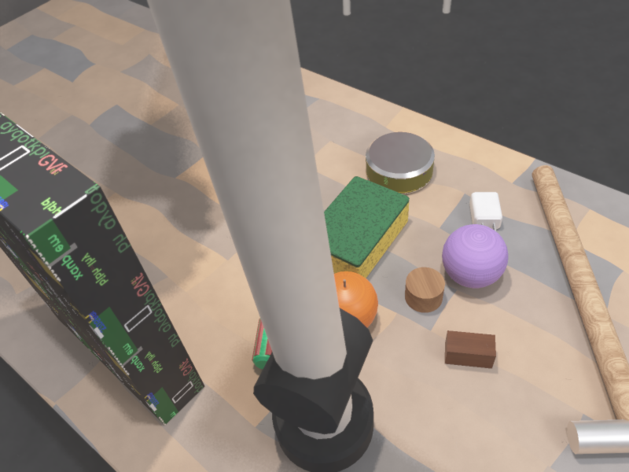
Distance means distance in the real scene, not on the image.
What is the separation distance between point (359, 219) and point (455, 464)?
0.27 meters

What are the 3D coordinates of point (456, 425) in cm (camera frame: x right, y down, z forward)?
(12.9, 17.2, 51.2)

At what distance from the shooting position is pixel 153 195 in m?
0.74

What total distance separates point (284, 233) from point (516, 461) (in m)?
0.34

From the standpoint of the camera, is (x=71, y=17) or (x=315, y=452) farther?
(x=71, y=17)

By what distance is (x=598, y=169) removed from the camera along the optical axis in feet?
5.12

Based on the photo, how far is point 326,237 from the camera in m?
0.31

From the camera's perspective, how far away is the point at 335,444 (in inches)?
18.74

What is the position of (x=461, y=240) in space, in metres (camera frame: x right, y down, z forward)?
(0.148, 0.004, 0.570)

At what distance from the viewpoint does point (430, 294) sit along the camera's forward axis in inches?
22.59

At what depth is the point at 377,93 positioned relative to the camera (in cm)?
186.6

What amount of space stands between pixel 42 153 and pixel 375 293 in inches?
12.83

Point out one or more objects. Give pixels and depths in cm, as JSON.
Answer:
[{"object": "can", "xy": [400, 162], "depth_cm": 68.9}, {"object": "ball", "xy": [475, 256], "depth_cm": 55.9}, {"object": "box", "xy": [89, 271], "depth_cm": 37.1}, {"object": "cylinder", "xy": [424, 289], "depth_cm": 57.8}]

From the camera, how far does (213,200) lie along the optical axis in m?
0.72

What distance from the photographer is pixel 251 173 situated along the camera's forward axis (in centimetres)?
24.9

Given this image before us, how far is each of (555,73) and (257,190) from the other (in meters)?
1.87

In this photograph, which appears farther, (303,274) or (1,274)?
(1,274)

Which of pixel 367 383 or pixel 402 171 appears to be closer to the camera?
pixel 367 383
